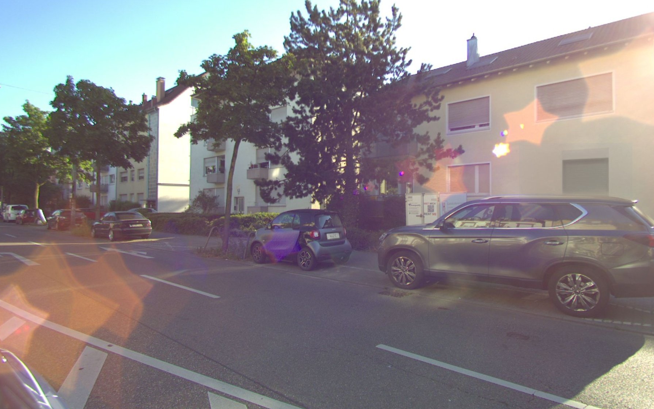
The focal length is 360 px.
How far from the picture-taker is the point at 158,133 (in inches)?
1529

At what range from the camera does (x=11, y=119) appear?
101 ft

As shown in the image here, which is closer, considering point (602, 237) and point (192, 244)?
point (602, 237)

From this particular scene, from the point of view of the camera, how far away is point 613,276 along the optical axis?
5.40 metres

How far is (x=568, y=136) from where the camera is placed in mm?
15246

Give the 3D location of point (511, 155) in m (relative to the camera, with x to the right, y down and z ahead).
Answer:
(8.39, -2.20, 16.66)

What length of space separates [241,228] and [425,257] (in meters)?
14.9

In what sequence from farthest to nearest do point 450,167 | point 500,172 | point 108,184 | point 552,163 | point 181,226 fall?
point 108,184, point 181,226, point 450,167, point 500,172, point 552,163

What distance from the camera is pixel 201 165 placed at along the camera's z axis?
1338 inches

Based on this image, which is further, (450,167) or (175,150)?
(175,150)

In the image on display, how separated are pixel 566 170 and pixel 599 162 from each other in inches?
46.0

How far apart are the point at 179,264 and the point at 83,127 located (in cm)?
1626

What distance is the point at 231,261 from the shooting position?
1100 centimetres

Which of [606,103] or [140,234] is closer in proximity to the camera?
[606,103]

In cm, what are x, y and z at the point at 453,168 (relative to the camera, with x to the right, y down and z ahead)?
(645, -176, 1858)

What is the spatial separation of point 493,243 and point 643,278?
6.32 ft

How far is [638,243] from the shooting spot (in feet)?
16.7

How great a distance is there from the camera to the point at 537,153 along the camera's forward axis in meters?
16.0

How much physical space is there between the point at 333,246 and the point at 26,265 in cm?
793

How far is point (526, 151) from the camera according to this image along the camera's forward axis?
16.3 m

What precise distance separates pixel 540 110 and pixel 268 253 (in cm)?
1355

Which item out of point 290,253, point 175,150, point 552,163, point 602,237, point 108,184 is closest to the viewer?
point 602,237

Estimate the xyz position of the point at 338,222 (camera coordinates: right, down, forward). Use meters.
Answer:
(0.33, 0.50, 10.19)
